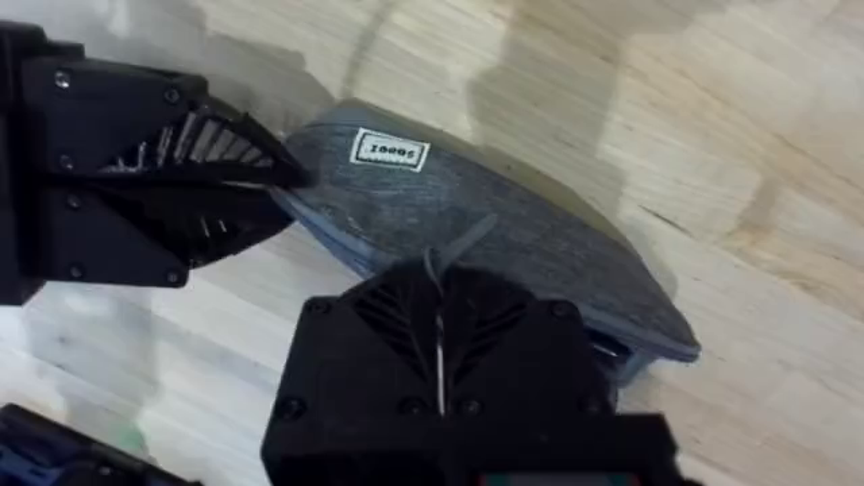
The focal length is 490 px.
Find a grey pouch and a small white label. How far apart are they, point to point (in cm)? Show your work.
Grey pouch: at (400, 200), depth ≈ 23.4 cm
Small white label: at (385, 150), depth ≈ 24.4 cm
Offset across the image ≈ 2.7 cm
Depth offset = 24.4 - 23.4 = 1.0 cm
Total distance = √(offset across the image² + depth offset²) = √(2.7² + 1.0²) = 2.9 cm
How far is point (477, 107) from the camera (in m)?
0.27
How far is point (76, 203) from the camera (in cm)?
18.7
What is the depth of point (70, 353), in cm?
37.7
